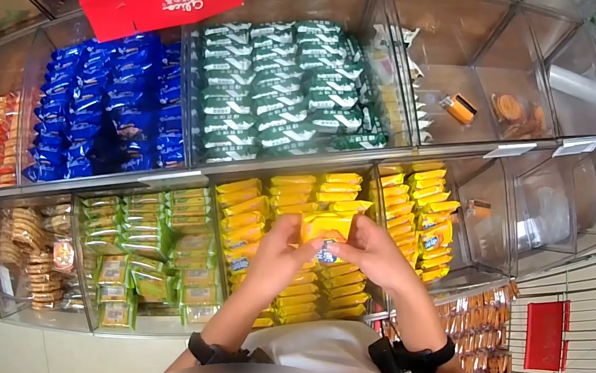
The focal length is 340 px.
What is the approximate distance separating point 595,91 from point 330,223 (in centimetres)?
69.1

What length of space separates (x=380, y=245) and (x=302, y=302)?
0.894 ft

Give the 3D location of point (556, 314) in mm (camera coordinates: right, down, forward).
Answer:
(768, 392, 722)

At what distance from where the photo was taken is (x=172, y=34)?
51.6cm

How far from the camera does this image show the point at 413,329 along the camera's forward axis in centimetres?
35.3

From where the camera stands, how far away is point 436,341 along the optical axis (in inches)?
13.39

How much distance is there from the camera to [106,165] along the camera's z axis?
1.487ft

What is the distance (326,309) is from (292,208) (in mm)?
200

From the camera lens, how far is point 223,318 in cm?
33.3

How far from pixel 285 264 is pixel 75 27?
57.8cm

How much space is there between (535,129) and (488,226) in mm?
322

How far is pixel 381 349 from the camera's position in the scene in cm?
38.4

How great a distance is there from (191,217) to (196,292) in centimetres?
14.3

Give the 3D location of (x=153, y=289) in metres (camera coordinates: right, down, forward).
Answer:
(-0.282, 0.202, 0.587)

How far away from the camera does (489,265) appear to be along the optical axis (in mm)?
756

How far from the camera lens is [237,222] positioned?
576mm

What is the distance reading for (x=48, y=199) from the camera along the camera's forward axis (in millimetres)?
594

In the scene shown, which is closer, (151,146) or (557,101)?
(151,146)

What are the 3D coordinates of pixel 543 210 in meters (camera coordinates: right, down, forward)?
(0.691, 0.075, 0.757)
